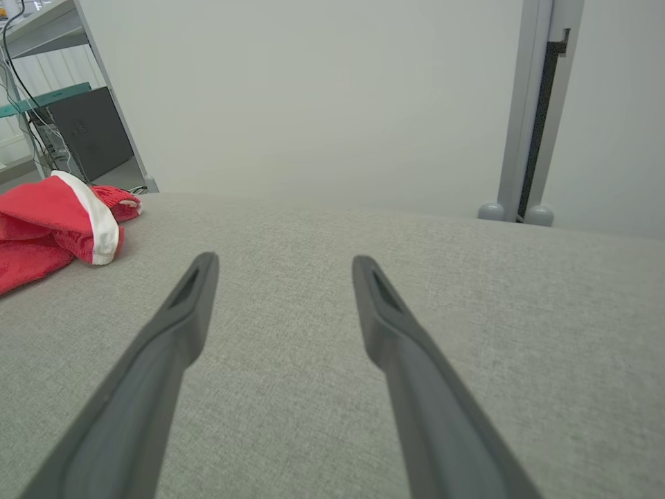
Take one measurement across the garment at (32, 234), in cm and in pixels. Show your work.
Physical size ≈ 10.0 cm
Endpoints: (18, 186), (45, 275)
Apparent size = √((45 − 18)² + (275 − 186)²) = 93 px
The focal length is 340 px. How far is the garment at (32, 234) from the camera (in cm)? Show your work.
Depth = focal length × physical size / apparent size = 340 × 10.0 / 93 = 36.6 cm
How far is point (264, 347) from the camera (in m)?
0.229
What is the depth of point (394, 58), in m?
0.533
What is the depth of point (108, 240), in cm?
35.5
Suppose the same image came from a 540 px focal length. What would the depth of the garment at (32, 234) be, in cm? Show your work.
Depth = focal length × physical size / apparent size = 540 × 10.0 / 93 = 58.1 cm
